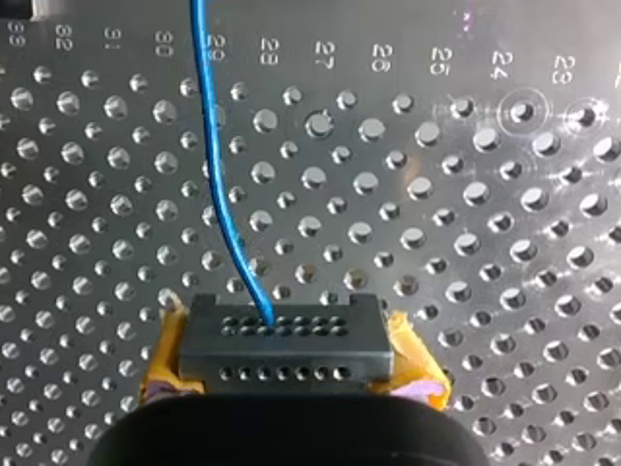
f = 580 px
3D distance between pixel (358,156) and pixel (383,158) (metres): 0.009
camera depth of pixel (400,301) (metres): 0.238
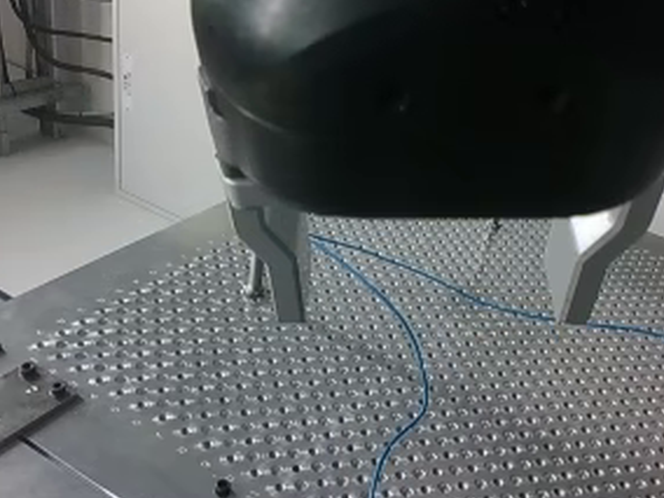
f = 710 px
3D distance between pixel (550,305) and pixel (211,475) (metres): 0.402
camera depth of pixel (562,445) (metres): 0.539
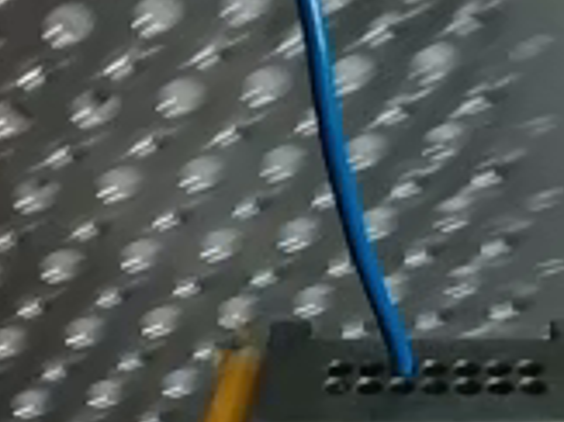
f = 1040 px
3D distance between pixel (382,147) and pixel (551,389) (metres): 0.144
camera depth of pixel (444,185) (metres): 0.255
